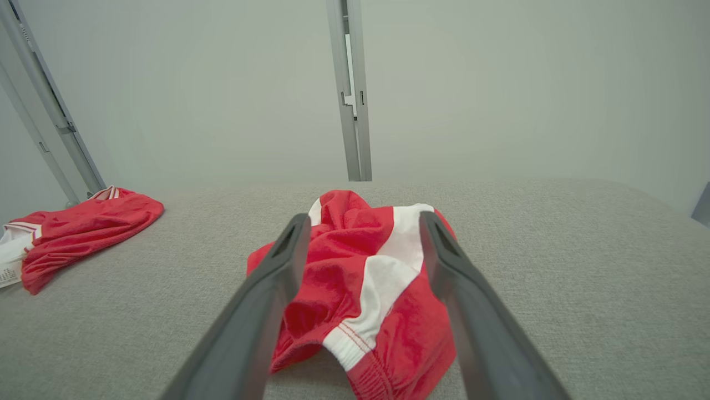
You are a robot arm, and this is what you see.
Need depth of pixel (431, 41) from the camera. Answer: Seen from the camera, pixel (431, 41) lies at a depth of 65.3 centimetres.
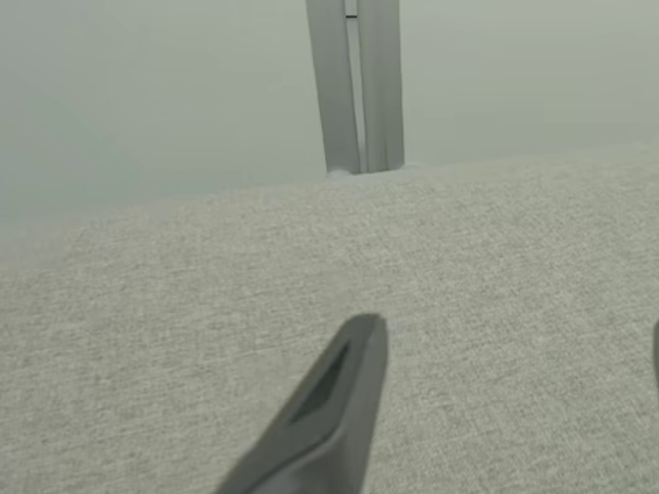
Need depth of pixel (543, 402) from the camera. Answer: Seen from the camera, pixel (543, 402) lies at a depth of 18.7 centimetres.
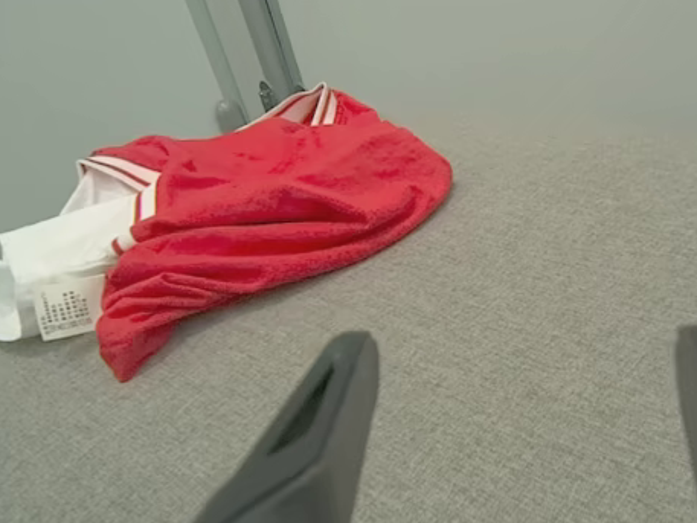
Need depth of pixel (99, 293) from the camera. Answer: Seen from the camera, pixel (99, 293) lies at a depth of 40.4 centimetres.
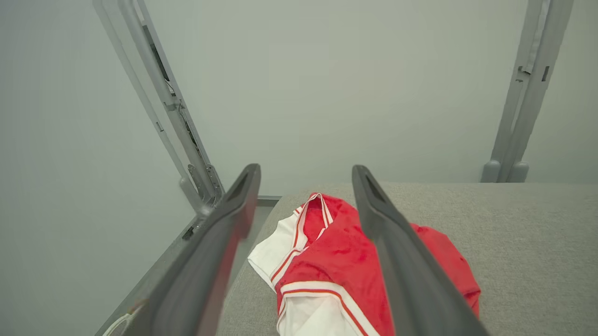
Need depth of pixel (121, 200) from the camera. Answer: Seen from the camera, pixel (121, 200) lies at a depth of 65.6 centimetres.
